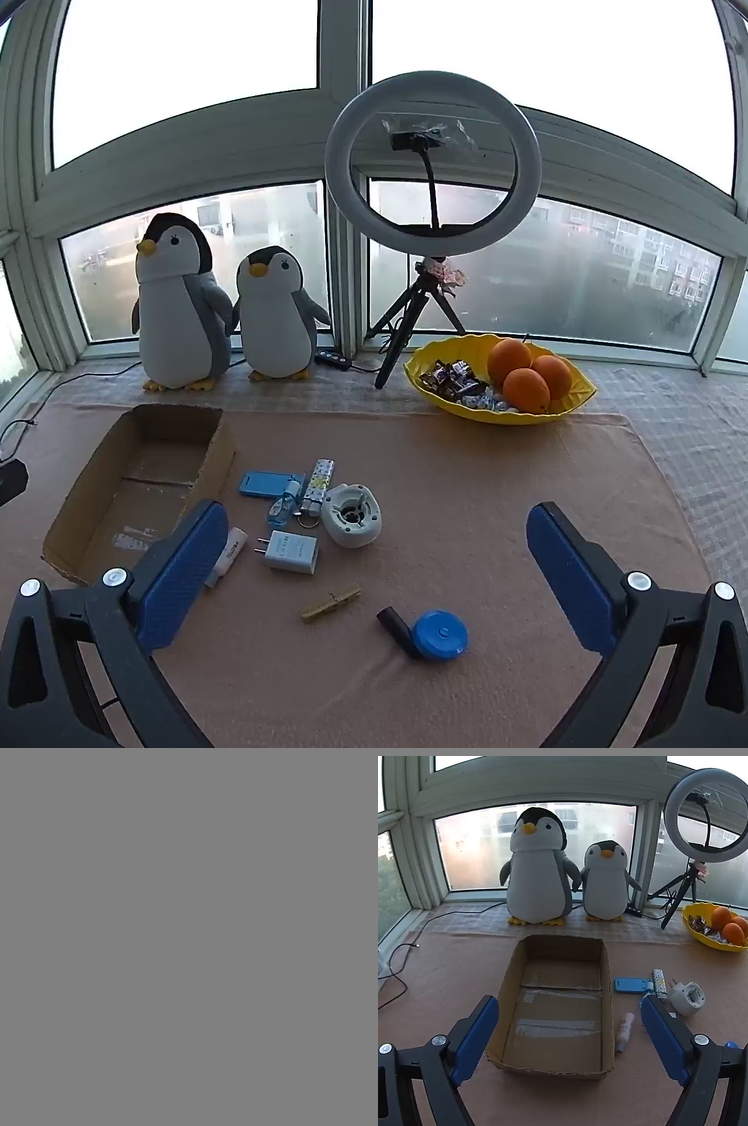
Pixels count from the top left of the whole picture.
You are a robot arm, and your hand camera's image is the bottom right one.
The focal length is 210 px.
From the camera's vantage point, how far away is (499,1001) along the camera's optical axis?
1.003 feet

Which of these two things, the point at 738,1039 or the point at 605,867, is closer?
the point at 738,1039

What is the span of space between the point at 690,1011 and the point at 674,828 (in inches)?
14.90

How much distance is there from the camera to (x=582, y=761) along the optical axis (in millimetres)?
346

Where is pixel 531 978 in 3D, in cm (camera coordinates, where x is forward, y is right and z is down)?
(40.7, -6.1, 7.6)

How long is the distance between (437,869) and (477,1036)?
0.710m

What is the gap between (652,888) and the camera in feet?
2.009

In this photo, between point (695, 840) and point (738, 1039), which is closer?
point (738, 1039)

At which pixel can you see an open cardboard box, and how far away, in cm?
[506,983], 33.4 cm

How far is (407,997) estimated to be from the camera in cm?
36.2

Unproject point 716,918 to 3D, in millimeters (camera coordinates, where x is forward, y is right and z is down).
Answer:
(507, 466, -69)

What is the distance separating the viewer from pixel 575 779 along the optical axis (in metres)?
0.385

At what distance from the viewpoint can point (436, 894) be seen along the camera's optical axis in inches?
25.05

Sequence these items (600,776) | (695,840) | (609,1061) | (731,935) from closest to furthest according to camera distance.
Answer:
1. (609,1061)
2. (600,776)
3. (731,935)
4. (695,840)

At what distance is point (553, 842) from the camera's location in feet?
1.492

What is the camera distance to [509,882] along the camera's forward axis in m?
0.523

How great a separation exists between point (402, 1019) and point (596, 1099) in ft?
1.307

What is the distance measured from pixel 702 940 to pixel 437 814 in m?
0.850
